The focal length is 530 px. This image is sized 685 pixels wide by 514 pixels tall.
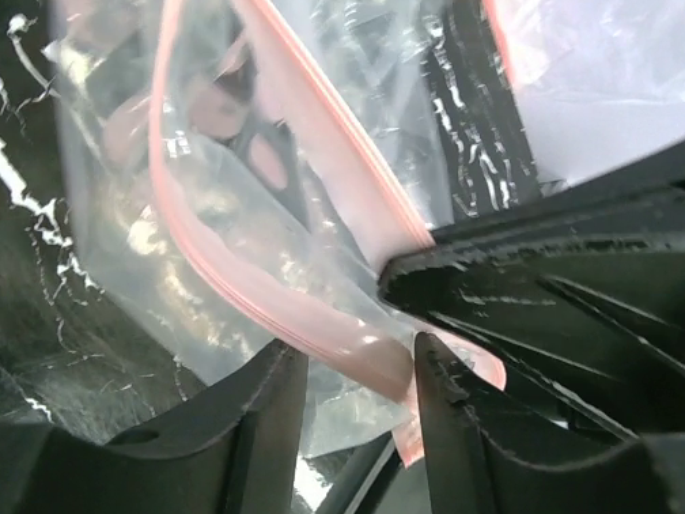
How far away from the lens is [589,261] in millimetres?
106

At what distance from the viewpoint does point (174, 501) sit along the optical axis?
0.047 m

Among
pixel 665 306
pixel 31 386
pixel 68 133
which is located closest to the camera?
pixel 665 306

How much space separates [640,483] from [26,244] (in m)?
0.223

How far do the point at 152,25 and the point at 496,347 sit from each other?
0.222 m

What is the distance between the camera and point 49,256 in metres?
0.211

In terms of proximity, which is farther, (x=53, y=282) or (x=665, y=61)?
(x=665, y=61)

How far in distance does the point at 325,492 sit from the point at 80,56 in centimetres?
25.4

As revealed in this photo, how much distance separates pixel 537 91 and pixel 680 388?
1.712 feet

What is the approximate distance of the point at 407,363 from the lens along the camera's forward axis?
13.8 cm

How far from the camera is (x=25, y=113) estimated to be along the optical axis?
21.1 centimetres

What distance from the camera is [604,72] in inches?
21.93

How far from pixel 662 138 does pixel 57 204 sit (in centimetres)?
59.5

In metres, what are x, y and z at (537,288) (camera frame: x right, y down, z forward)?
(0.043, 0.007, 0.114)

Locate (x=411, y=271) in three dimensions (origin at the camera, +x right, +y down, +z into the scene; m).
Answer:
(0.015, 0.003, 0.117)

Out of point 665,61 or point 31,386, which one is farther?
point 665,61

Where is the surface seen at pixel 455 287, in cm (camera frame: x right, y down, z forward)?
(2.5, 0.7, 11.7)

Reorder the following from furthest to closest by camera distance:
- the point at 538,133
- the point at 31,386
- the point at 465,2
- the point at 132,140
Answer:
the point at 538,133
the point at 465,2
the point at 132,140
the point at 31,386

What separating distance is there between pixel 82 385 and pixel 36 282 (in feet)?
0.145

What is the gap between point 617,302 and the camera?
11.2 cm

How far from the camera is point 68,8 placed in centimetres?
22.9

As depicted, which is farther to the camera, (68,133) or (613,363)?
(68,133)

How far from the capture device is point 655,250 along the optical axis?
3.96 inches
